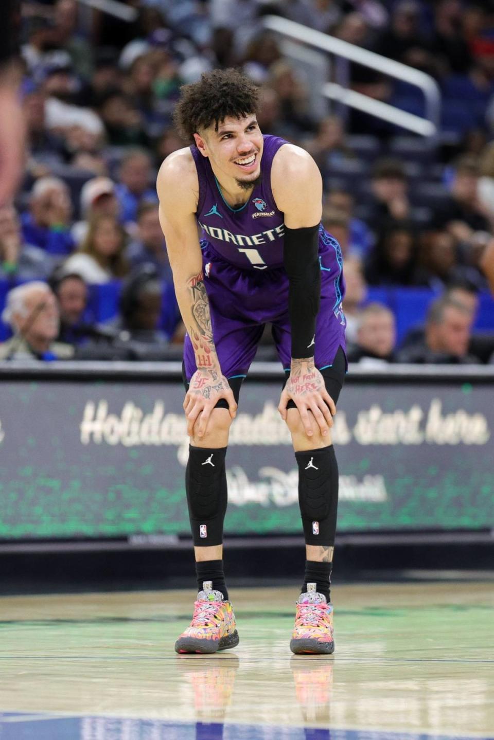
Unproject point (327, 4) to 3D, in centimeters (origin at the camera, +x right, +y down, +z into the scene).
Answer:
(90, -409, 1516)

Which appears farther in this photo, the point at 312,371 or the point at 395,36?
the point at 395,36

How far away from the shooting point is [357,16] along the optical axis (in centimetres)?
1484

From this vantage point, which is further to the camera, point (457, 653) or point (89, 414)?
point (89, 414)

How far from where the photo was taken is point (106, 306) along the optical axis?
8.44 metres

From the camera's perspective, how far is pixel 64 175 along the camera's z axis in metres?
10.2

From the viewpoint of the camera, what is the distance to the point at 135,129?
37.5 feet

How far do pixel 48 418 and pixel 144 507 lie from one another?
643 millimetres

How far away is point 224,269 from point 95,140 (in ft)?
22.8

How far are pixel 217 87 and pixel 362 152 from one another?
9.37m

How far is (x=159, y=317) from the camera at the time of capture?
833 cm

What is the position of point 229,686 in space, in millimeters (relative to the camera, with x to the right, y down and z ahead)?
(-44, 810, 3465)

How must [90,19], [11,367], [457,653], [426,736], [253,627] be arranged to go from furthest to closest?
[90,19] > [11,367] > [253,627] > [457,653] > [426,736]

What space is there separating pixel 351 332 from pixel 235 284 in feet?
14.6

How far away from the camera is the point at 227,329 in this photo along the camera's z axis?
4.45 m

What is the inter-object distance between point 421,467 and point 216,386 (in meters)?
2.99

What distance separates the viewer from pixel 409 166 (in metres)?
13.3

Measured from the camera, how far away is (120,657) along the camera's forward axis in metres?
4.02

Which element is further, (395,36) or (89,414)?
(395,36)

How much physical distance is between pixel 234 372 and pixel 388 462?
2.71 metres

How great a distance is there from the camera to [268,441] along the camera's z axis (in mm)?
6793

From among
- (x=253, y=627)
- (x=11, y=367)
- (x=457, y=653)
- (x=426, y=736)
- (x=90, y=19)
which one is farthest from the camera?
(x=90, y=19)

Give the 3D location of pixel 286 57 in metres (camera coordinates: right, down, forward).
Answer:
(0.41, -3.21, 13.94)
